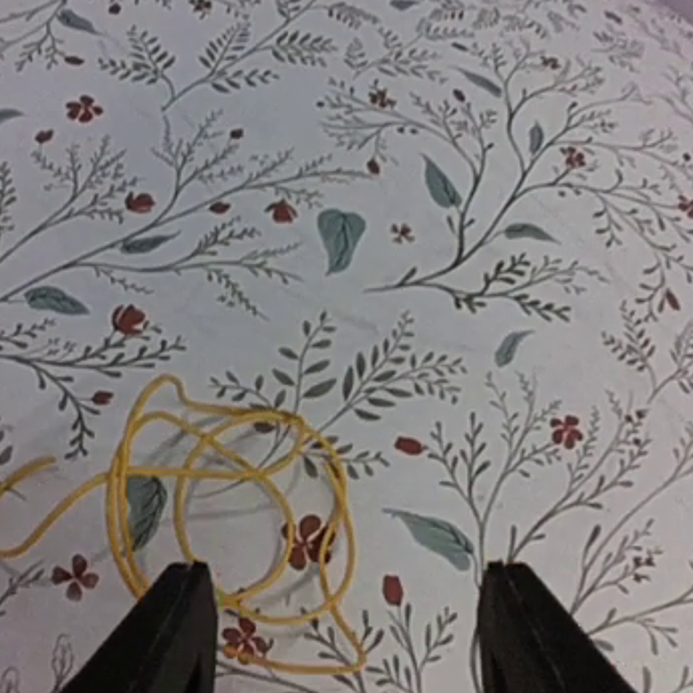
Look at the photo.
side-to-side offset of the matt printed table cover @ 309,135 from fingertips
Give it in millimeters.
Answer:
left 18mm
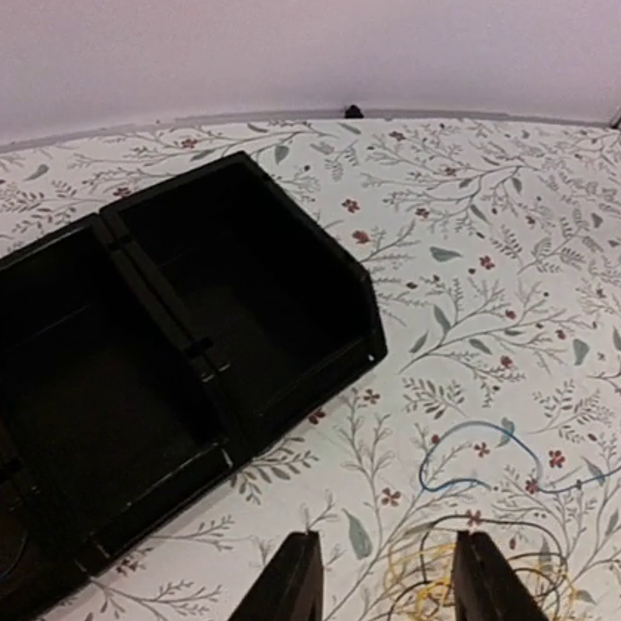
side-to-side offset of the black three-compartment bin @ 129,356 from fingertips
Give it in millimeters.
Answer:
left 178mm
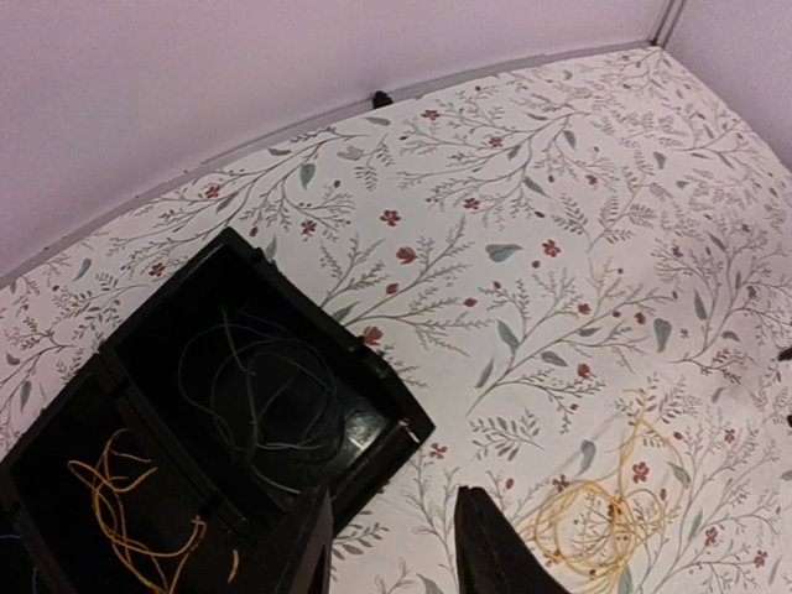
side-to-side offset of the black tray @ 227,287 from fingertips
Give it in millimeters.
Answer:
left 117mm
